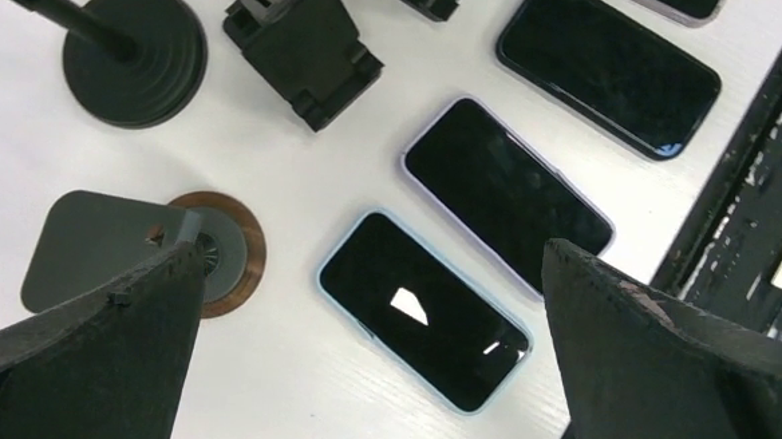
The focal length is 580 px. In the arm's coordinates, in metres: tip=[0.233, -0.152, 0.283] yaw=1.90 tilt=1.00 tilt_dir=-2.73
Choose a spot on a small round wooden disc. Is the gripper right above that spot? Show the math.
Small round wooden disc: pixel (221, 205)
Spot straight below the gripper: (420, 245)
Gap right in the picture: about -0.147 m
Gap up in the picture: about 0.031 m
Picture right, in the arm's axes = (cos(yaw), sin(yaw)) = (cos(1.90), sin(1.90)) = (-0.323, 0.946)
Picture up, in the arm's axes = (-sin(yaw), cos(yaw)) = (-0.946, -0.323)
Move = gap right * picture right + gap up * picture up = -0.147 * (-0.323, 0.946) + 0.031 * (-0.946, -0.323) = (0.018, -0.149) m
Target = tip + move = (0.233, -0.152) + (0.018, -0.149) = (0.251, -0.301) m
Distance to move = sqrt(0.018^2 + (-0.149)^2) = 0.150 m
Lined up (within 0.02 m)? 0.150 >= 0.02, so no
